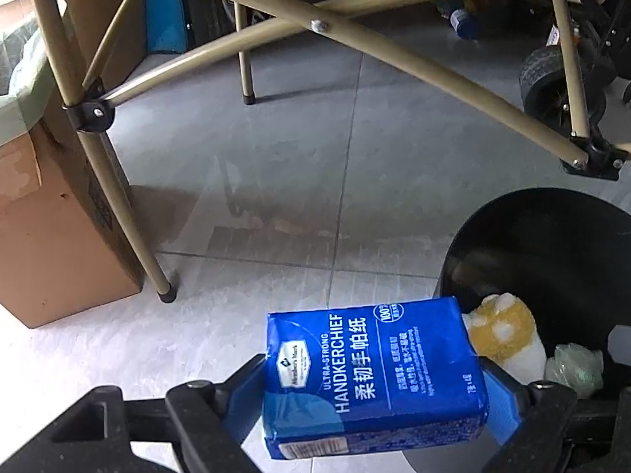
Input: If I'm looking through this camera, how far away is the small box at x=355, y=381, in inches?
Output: About 5.0 in from the camera.
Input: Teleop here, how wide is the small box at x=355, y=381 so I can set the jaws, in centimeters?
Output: Roughly 6.8 cm.
